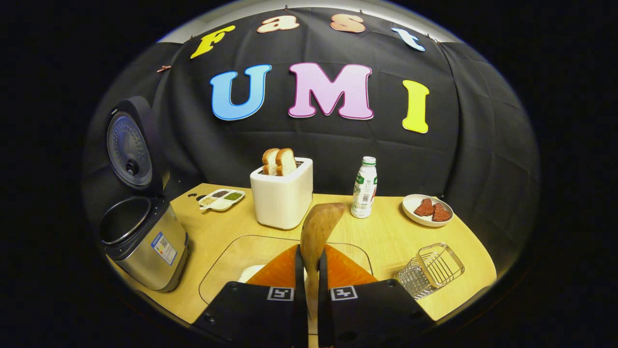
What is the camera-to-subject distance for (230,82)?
54.5 centimetres

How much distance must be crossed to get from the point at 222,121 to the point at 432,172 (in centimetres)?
112.2

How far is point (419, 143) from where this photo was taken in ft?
1.974

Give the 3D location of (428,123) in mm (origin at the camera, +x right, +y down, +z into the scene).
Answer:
(601, -307, 562)

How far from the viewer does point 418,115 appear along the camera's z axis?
55.5 centimetres

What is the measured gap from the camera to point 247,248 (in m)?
0.264

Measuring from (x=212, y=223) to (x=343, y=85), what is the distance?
0.760m

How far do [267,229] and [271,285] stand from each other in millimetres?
349

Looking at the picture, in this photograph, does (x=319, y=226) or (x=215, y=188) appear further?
(x=215, y=188)

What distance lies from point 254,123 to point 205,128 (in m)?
0.287

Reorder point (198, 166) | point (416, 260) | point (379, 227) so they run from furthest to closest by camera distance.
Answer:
1. point (198, 166)
2. point (379, 227)
3. point (416, 260)

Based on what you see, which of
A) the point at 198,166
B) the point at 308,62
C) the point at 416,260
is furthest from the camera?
the point at 198,166

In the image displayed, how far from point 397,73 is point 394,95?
161 millimetres

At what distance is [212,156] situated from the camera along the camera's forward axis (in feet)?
2.236

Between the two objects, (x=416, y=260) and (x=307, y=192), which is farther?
(x=307, y=192)

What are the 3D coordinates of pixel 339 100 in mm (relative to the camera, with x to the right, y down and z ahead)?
(127, -370, 571)

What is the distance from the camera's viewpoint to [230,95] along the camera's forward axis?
571 mm

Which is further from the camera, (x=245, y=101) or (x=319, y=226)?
(x=245, y=101)

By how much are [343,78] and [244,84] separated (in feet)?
1.484

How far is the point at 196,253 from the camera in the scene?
249mm

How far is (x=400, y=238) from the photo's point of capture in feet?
1.085

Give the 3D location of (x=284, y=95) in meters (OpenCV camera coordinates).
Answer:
(-0.107, -0.399, 0.576)

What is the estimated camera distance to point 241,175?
0.713m
